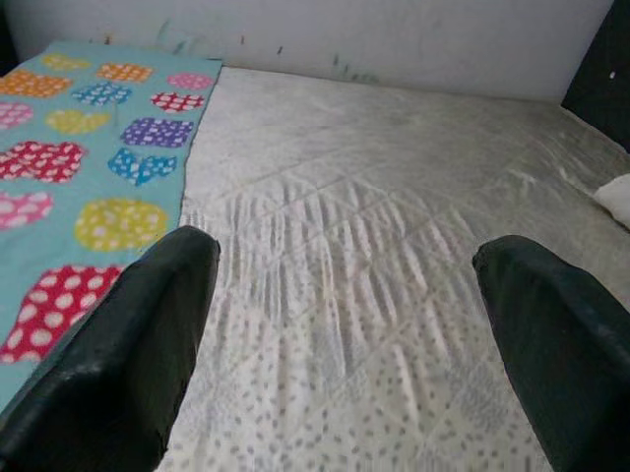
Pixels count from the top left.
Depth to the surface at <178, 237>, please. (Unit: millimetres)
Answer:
89 mm
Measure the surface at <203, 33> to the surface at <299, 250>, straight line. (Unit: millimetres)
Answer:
958 mm
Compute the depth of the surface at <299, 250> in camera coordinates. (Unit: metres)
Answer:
0.620 m
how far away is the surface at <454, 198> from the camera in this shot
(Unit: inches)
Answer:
32.3 in
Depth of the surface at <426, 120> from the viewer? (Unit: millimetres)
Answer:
1169 mm
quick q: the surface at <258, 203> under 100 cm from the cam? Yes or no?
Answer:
Yes
